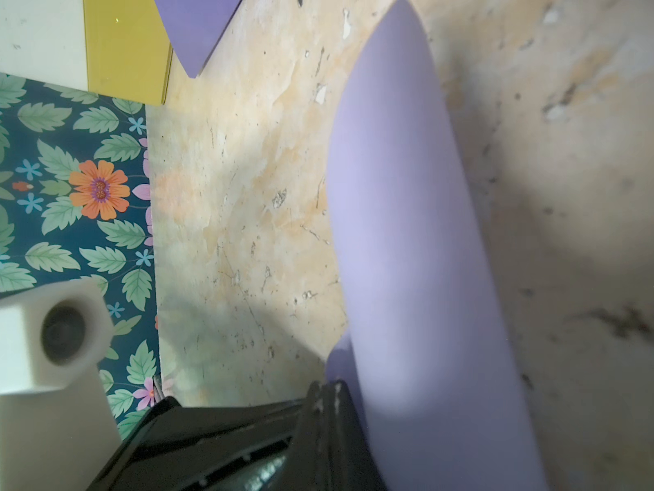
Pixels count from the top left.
So which is further, the spot at pixel (x=69, y=72) or the spot at pixel (x=115, y=375)?
=> spot at pixel (x=115, y=375)
Could you estimate how far the spot at pixel (x=259, y=393) is from the camera (meters)? Just the number.
=> 0.174
Depth estimate for the spot at pixel (x=504, y=284), please. I need it in meters. Just the number.
=> 0.068
Estimate depth: the spot at pixel (x=299, y=147). I need it in meters. Just the number.
=> 0.130
